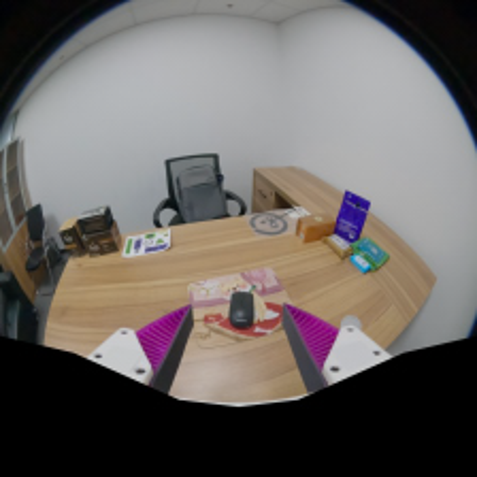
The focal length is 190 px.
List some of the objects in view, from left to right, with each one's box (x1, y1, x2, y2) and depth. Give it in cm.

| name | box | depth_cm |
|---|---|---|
| black and brown box | [81, 221, 121, 258] | 56.0 |
| black mesh office chair | [153, 153, 247, 228] | 127.4 |
| gray backpack | [177, 164, 228, 224] | 125.7 |
| black computer mouse | [230, 292, 253, 328] | 43.1 |
| brown cardboard box | [296, 213, 336, 243] | 64.5 |
| brown cardboard box | [324, 234, 351, 260] | 61.7 |
| purple box | [334, 192, 371, 243] | 62.5 |
| green packet | [349, 236, 390, 270] | 58.1 |
| small blue box | [349, 256, 371, 273] | 56.5 |

